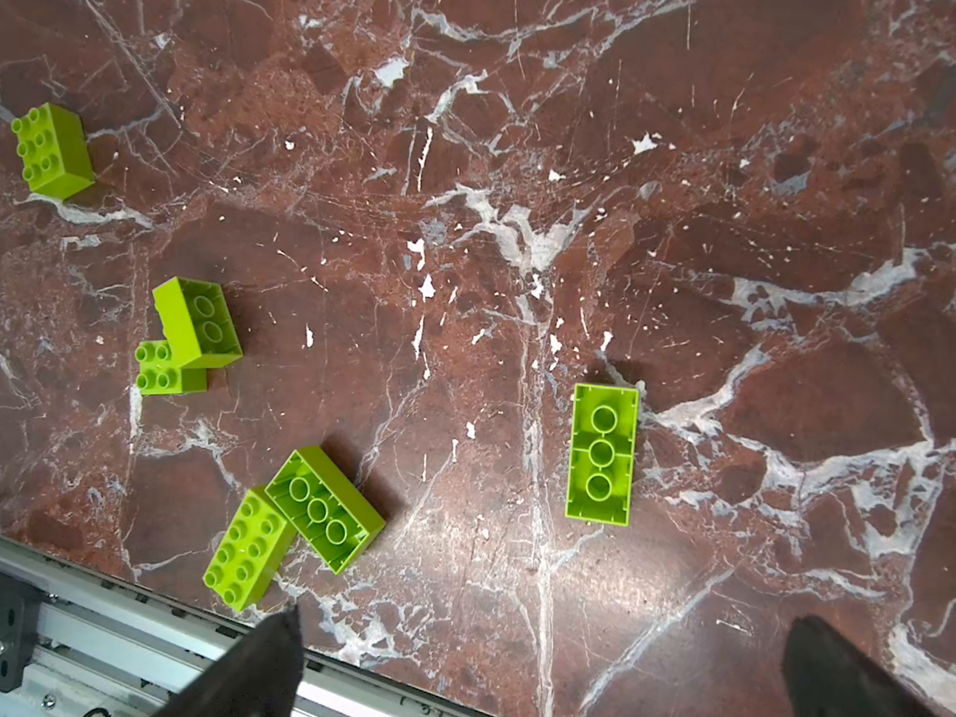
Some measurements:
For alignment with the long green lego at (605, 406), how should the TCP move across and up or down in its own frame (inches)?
right: 1.5 inches, then down: 1.7 inches
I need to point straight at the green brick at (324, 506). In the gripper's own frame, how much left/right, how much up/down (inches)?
left: 4.6 inches, then down: 4.3 inches
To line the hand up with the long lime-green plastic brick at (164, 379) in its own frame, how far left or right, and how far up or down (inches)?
left: 8.9 inches, then down: 2.4 inches
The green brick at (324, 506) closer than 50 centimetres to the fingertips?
yep
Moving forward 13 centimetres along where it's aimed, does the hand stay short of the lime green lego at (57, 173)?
yep
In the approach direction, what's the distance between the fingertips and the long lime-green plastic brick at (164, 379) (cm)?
20.8 centimetres
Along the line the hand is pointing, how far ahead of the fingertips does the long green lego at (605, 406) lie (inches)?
5.8 inches
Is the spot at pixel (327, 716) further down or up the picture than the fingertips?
down
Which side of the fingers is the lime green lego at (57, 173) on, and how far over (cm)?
left: 31.2 centimetres
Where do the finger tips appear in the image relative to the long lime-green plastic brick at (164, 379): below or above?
below
